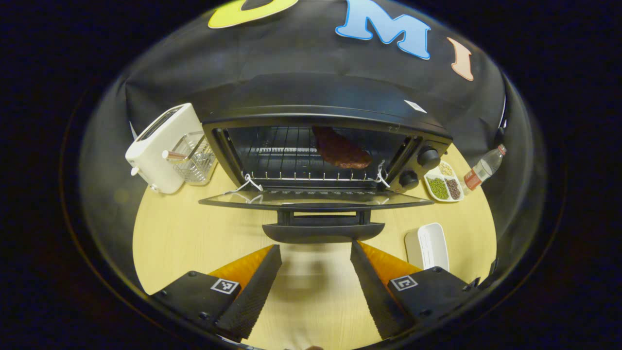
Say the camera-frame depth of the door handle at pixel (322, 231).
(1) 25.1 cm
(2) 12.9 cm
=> 2
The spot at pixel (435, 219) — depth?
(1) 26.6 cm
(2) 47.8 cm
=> 1
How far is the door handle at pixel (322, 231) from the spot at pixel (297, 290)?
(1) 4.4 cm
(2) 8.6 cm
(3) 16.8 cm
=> 3
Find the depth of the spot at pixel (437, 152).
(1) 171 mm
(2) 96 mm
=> 1
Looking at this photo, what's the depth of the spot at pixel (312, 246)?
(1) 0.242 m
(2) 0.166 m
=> 1
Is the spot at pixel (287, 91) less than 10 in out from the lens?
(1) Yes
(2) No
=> 1
